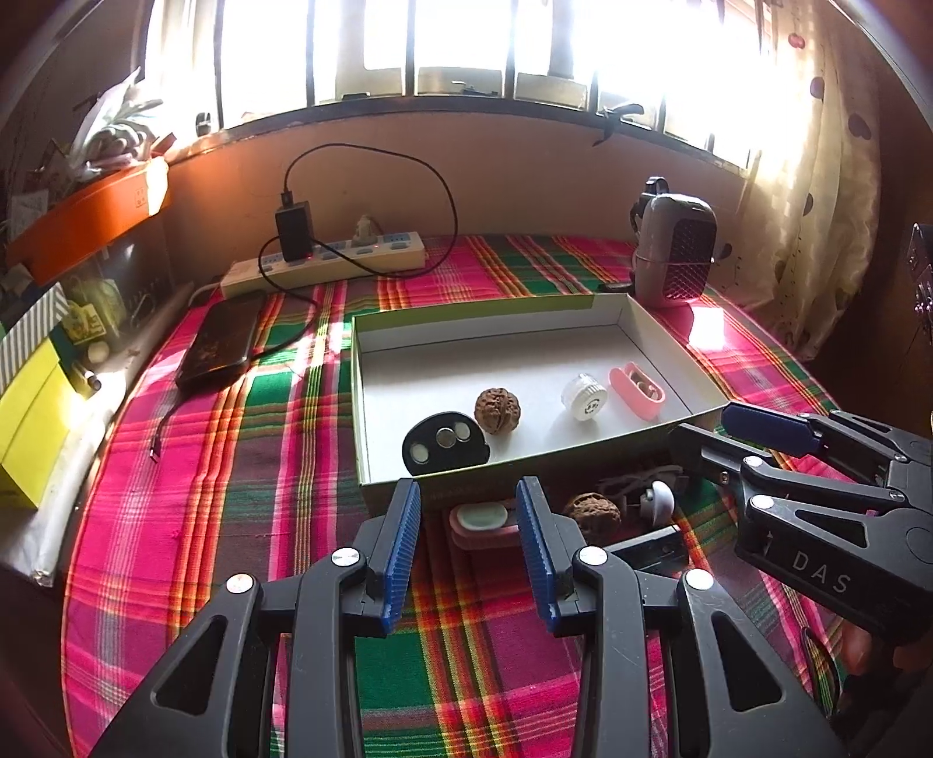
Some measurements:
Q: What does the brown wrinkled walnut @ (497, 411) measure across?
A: 2.7 centimeters
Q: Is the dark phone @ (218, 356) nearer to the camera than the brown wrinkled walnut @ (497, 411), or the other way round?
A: the brown wrinkled walnut
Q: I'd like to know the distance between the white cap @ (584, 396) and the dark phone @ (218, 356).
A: 29.0 centimeters
